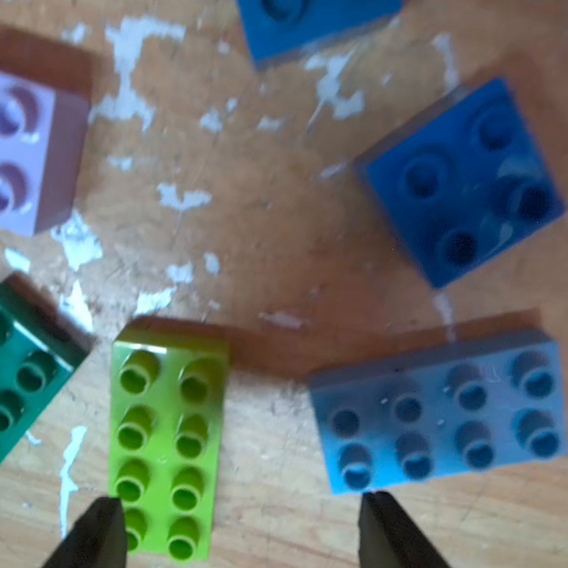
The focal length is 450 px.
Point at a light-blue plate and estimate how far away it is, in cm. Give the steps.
Position in the image: (439, 420)
Opposite edges: (429, 348), (451, 475)
Span in the image = √((451 − 429)² + (475 − 348)²) = 129 px
True span ≈ 3.3 cm
Distance from the camera = focal length × true span / span in the image = 450 × 3.3 / 129 = 11.5 cm
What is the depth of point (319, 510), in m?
0.141
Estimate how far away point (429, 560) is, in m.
0.073
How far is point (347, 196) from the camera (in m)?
0.117
